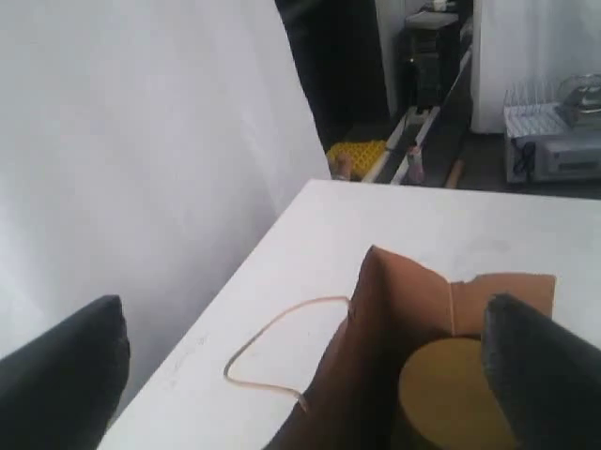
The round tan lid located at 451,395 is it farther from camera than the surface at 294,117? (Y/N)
N.
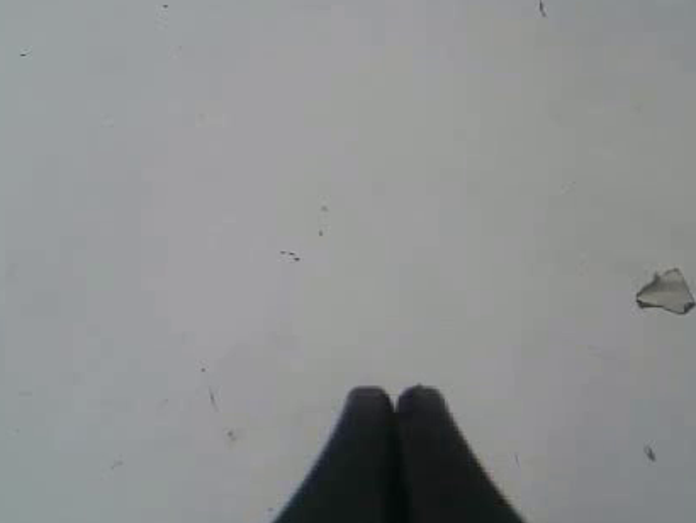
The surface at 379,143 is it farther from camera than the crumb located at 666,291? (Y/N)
Y.
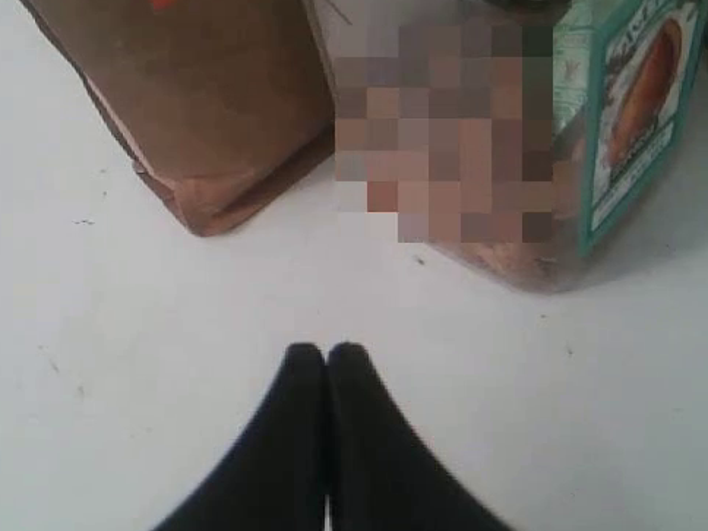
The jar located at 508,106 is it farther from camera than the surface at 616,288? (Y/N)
N.
